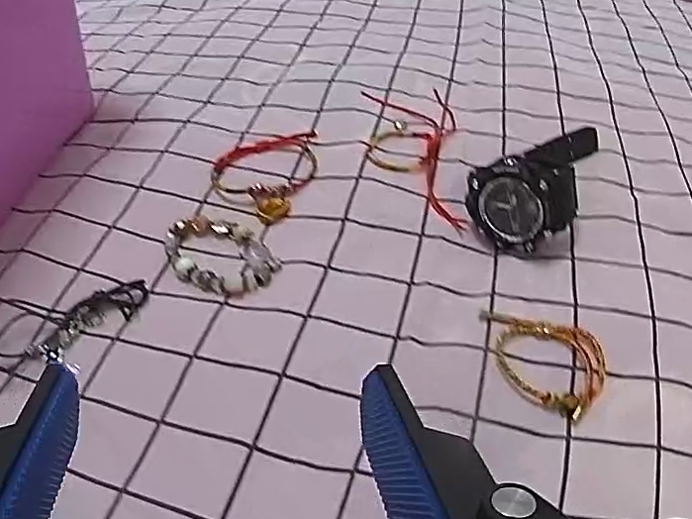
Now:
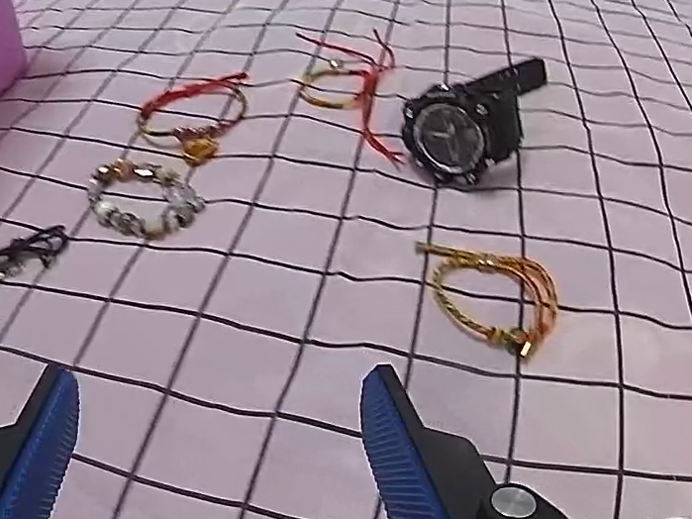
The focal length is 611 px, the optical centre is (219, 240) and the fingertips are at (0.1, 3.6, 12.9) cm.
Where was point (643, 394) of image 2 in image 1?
[678, 455]
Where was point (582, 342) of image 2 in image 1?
[626, 406]
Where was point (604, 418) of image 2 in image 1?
[642, 477]
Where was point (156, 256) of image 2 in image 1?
[237, 315]
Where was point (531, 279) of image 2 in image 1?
[582, 347]
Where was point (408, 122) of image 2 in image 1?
[473, 192]
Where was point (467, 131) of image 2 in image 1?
[529, 203]
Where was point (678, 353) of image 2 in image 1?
out of view
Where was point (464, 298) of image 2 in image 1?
[523, 364]
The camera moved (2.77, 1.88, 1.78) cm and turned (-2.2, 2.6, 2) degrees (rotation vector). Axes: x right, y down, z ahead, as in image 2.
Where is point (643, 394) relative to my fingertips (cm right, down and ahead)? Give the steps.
In image 1: (678, 455)
Lens distortion: too large to triangulate
Depth ≈ 20.6 cm
Right of the camera ≈ 17.9 cm
Down from the camera ≈ 6.5 cm
From the fingertips = (right, down, depth) - fingertips = (17.9, 6.5, 20.6) - (0.1, 3.6, 12.9) = (17.8, 2.9, 7.7) cm
Between the fingers? no
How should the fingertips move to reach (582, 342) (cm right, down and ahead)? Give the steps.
In image 1: (626, 406)
Lens distortion: too large to triangulate
Depth ≈ 23.0 cm
Right of the camera ≈ 15.9 cm
Down from the camera ≈ 4.4 cm
From the fingertips = (right, down, depth) - fingertips = (15.9, 4.4, 23.0) - (0.1, 3.6, 12.9) = (15.8, 0.8, 10.1) cm
Between the fingers? no
